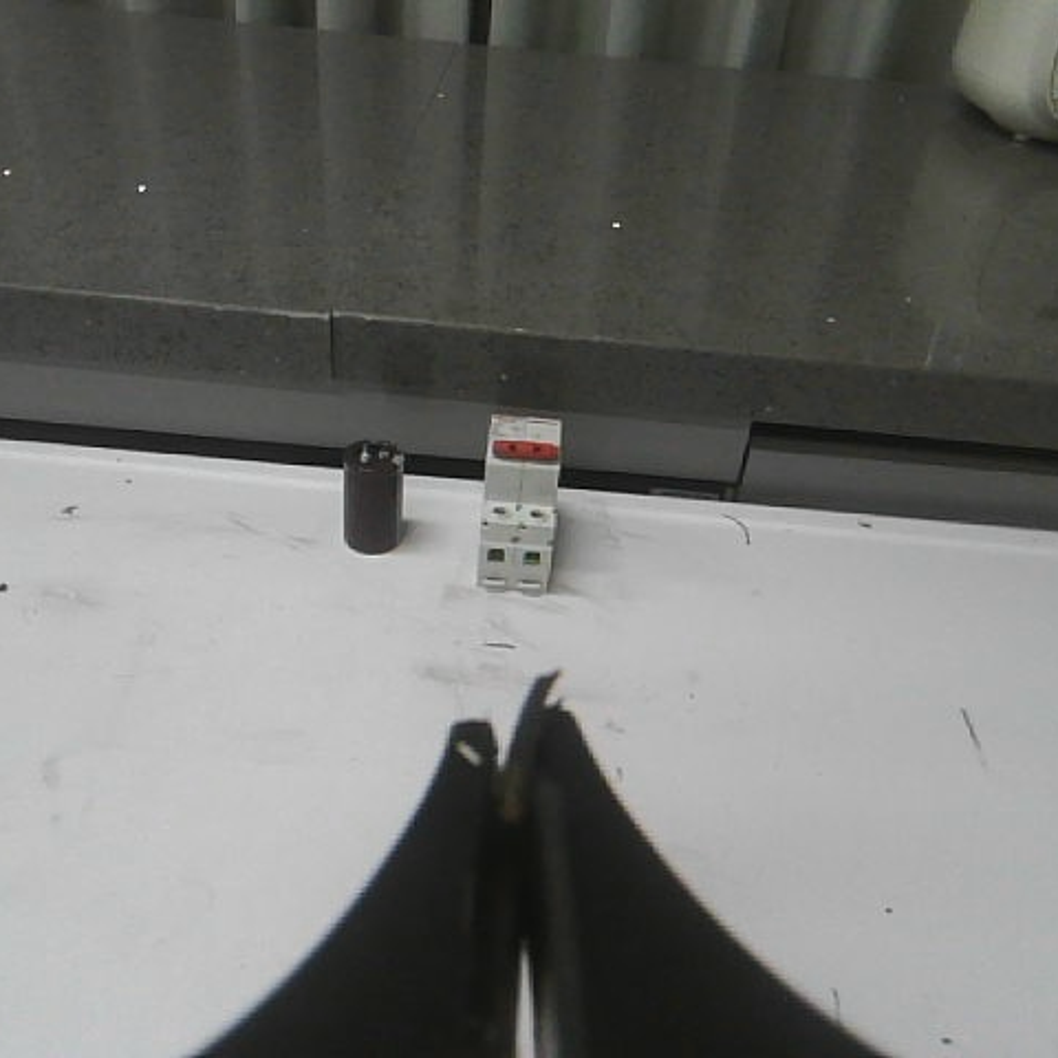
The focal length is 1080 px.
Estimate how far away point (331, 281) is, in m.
0.587
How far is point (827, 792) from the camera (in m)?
0.443
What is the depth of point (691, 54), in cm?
112.0
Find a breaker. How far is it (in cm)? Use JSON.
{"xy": [527, 446], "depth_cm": 50.7}
